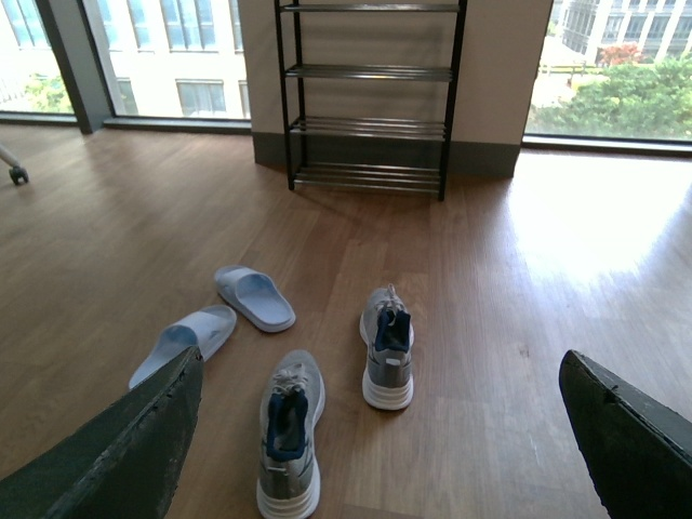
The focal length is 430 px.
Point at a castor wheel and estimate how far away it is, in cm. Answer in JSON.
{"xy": [17, 173], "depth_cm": 157.1}
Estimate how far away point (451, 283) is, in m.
0.998
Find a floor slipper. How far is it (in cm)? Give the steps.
Pixel: (245, 289)
Edges: (240, 312), (271, 280)
Apparent span = sqrt((271 - 240)**2 + (312 - 280)**2) = 45 px
Physical span ~ 9.5 cm
Depth = focal length * physical span / apparent span = 430 * 9.5 / 45 = 90.8 cm
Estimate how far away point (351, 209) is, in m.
1.341
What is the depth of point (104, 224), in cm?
126.5
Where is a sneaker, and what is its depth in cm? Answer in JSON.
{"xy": [385, 318], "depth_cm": 67.7}
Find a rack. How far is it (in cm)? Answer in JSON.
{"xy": [308, 170], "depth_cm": 160.7}
